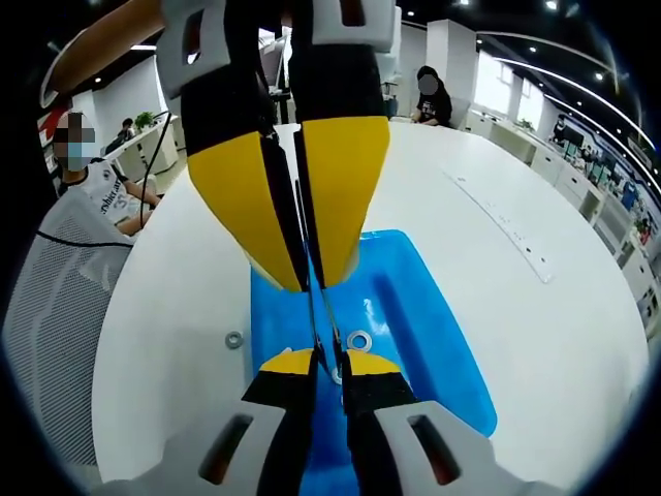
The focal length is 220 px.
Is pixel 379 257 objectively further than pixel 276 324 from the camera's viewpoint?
Yes

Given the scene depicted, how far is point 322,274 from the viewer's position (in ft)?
0.211

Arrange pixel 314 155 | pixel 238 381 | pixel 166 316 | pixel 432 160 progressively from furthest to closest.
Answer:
pixel 432 160, pixel 166 316, pixel 238 381, pixel 314 155

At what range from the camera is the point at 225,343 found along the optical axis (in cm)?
15.5

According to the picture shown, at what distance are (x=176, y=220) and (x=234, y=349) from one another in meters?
0.243

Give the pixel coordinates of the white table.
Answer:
(538, 340)

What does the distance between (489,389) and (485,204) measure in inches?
12.08

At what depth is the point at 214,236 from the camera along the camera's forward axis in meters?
0.248

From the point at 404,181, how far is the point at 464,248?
0.165 m

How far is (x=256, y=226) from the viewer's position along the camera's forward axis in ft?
0.179

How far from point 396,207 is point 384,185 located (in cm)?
6.2

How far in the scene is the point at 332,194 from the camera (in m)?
0.053

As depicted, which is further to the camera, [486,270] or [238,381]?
[486,270]

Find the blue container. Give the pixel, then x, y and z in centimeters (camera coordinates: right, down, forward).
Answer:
[425, 334], at (6.7, 5.9, 14.0)

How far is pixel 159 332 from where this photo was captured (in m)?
0.153

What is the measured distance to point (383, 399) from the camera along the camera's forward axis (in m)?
0.063

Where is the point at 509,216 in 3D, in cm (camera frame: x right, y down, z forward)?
(31.2, -6.3, 28.6)

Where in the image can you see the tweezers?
(332, 316)

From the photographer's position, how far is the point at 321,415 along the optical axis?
0.118 m

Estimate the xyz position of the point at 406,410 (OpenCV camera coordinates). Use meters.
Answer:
(0.024, 0.052, 0.055)
